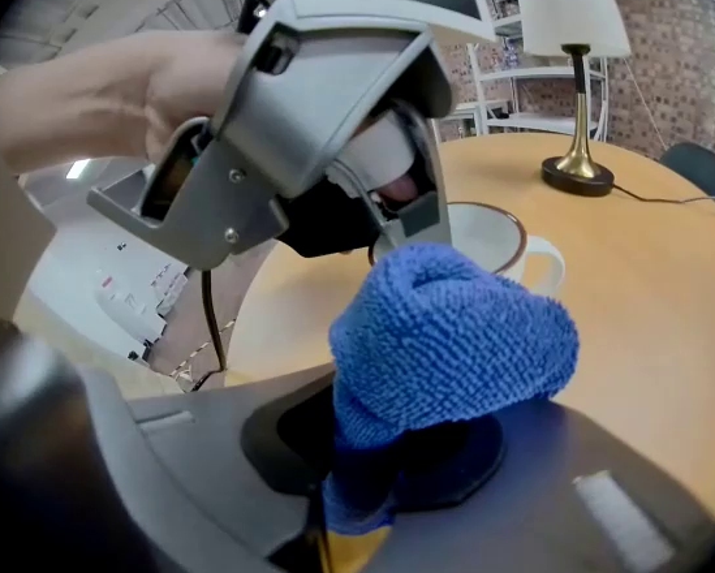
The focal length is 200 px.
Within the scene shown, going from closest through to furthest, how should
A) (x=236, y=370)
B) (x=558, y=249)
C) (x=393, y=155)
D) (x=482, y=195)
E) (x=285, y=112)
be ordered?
(x=285, y=112) < (x=393, y=155) < (x=558, y=249) < (x=236, y=370) < (x=482, y=195)

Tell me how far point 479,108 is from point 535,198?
194.0 centimetres

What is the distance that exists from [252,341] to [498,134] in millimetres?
854

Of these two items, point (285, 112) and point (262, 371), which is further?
point (262, 371)

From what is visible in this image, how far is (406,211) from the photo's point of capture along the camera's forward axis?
6.7 centimetres

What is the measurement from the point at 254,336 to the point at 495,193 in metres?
0.404

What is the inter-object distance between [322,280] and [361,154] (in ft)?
0.696

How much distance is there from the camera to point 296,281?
0.923ft

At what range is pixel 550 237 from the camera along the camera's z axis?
15.3cm

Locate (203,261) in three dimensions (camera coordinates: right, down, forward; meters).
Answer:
(-0.059, -0.008, 0.066)

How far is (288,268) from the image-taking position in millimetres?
317

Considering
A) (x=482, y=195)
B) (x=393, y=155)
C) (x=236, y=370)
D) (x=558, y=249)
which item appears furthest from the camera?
(x=482, y=195)

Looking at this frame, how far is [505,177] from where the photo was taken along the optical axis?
0.851ft

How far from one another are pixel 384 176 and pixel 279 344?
206 mm

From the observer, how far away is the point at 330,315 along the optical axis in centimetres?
20.9

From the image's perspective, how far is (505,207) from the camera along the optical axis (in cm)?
21.3

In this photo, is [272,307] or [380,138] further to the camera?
[272,307]

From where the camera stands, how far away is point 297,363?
18.3 cm

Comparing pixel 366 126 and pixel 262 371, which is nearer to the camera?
pixel 366 126

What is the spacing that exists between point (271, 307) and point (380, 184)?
0.247 meters

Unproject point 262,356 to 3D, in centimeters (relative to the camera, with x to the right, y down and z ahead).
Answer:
(-10.7, 7.9, 20.9)

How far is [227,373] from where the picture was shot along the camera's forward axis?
8.28 inches

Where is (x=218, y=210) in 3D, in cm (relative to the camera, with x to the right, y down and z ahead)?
(-4.7, -2.4, 5.6)
